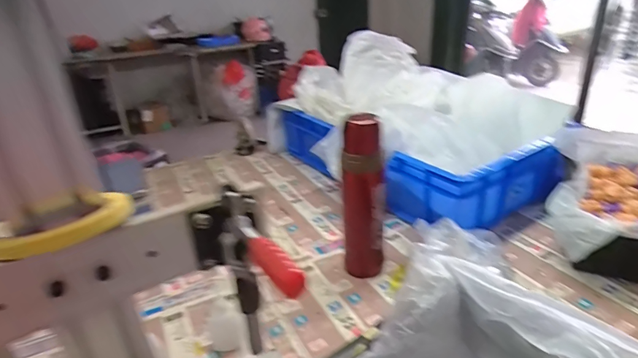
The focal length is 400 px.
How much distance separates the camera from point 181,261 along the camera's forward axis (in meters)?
0.329

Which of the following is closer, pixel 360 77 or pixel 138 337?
pixel 138 337

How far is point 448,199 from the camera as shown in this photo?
74.0 centimetres

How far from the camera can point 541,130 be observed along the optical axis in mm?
874

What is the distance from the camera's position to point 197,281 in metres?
0.698

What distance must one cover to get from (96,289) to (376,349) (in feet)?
0.907

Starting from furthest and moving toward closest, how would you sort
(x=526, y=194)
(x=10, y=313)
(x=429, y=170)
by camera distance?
(x=526, y=194)
(x=429, y=170)
(x=10, y=313)

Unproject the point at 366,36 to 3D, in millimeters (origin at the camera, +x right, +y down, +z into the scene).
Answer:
(123, -368, 1040)

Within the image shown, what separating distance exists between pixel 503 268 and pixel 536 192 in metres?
0.234

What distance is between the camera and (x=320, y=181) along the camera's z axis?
3.399 ft

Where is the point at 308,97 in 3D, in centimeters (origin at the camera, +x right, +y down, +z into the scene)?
(-2.8, -22.3, 109.6)

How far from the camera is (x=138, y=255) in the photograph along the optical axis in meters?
0.315

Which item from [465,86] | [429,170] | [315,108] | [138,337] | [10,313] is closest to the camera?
[10,313]

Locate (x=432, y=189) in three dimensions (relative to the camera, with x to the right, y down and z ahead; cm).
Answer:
(21.0, 2.0, 74.8)

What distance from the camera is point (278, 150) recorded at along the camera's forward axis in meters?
1.187

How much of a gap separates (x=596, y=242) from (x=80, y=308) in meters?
0.645

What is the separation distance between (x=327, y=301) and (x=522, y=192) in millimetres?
460

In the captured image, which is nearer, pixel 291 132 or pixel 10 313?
pixel 10 313

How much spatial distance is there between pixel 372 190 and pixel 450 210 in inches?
8.33

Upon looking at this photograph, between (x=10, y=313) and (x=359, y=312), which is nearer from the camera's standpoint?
(x=10, y=313)

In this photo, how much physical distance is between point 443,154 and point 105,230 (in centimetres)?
73.3

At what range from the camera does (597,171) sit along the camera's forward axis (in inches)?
29.85

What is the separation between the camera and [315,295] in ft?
2.119
